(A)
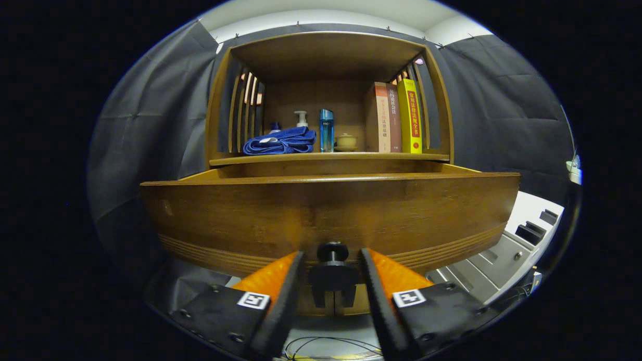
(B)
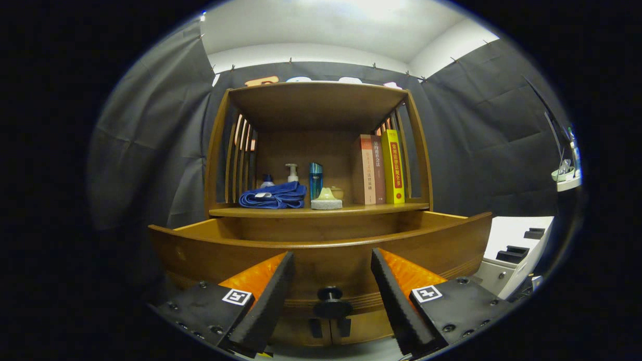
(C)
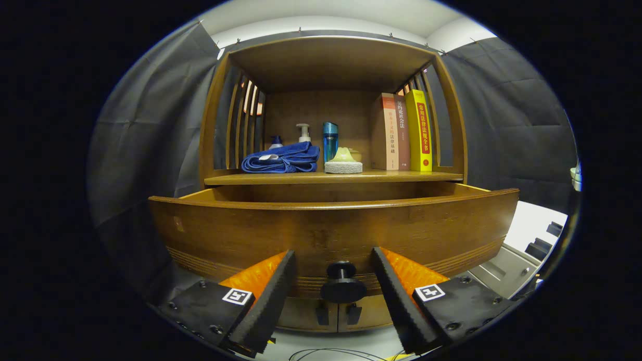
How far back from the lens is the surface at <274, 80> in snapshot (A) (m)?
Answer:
Around 0.599 m
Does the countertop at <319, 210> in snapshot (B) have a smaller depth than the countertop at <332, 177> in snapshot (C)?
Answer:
No
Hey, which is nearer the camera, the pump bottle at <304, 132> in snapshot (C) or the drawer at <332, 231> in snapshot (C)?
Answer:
The drawer
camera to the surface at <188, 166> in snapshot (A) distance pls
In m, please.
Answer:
Around 0.815 m
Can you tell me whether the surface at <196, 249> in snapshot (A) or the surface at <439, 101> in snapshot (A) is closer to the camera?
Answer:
The surface at <196, 249> in snapshot (A)
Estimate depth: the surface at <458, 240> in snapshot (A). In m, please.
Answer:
Around 0.141 m
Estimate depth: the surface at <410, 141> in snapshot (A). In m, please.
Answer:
Around 0.431 m
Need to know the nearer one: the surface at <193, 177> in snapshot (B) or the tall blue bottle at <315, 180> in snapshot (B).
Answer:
The tall blue bottle at <315, 180> in snapshot (B)
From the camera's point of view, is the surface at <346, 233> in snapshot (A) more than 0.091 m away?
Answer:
Yes
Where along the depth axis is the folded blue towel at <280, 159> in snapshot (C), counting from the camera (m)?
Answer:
Around 0.395 m
